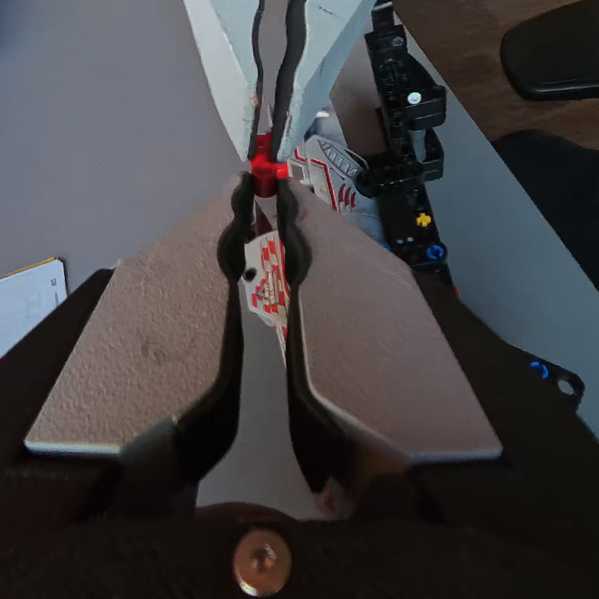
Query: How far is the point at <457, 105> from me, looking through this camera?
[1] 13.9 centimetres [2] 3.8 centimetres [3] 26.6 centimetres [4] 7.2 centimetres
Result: 3
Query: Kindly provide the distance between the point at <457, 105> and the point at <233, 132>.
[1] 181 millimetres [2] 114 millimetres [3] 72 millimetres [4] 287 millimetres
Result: 1
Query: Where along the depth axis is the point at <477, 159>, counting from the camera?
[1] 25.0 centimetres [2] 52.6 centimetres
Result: 1
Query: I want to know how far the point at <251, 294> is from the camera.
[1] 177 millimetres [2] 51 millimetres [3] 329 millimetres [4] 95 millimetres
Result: 1
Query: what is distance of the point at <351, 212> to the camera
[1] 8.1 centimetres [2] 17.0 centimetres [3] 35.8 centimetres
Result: 2
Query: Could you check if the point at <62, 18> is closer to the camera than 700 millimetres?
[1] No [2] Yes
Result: 2
